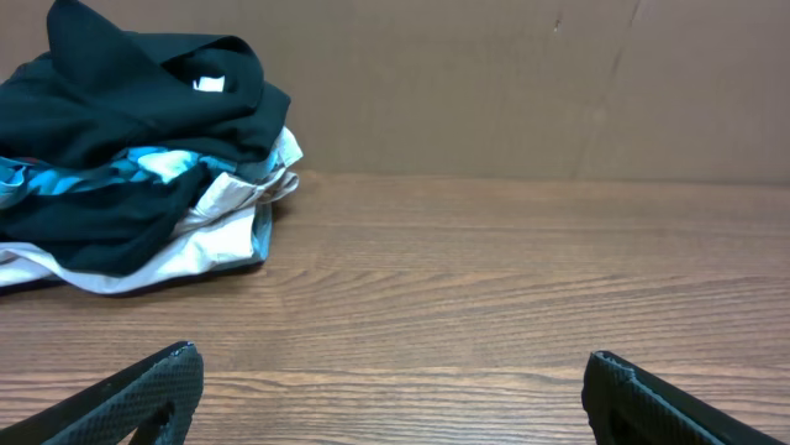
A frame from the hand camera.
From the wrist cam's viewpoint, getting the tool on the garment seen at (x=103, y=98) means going up.
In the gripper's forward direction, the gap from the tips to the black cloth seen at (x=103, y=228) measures 8.0 inches.
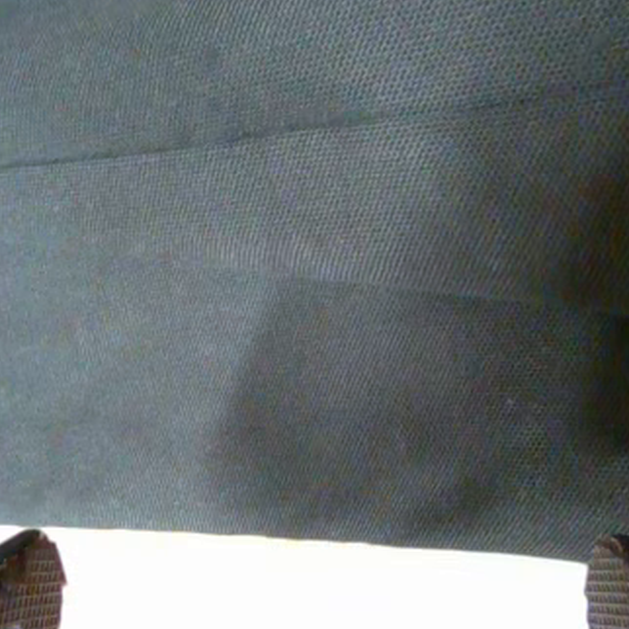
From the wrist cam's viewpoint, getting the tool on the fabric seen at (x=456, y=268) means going up.
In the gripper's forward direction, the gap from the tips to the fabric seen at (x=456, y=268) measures 1.8 inches.
